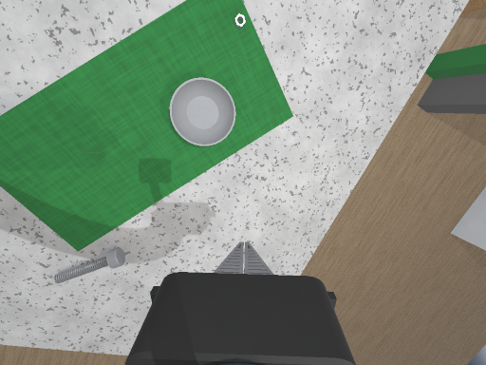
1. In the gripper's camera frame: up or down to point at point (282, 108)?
Up.
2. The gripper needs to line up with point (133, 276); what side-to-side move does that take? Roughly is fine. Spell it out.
Twenty-five centimetres to the left.
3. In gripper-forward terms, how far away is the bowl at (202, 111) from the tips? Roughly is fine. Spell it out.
Twenty-eight centimetres.
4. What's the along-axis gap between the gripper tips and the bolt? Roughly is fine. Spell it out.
Eighteen centimetres.
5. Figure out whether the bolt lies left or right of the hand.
Left.
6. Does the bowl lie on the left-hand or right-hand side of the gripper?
Left.
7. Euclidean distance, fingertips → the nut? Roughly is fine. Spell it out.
Thirty-eight centimetres.
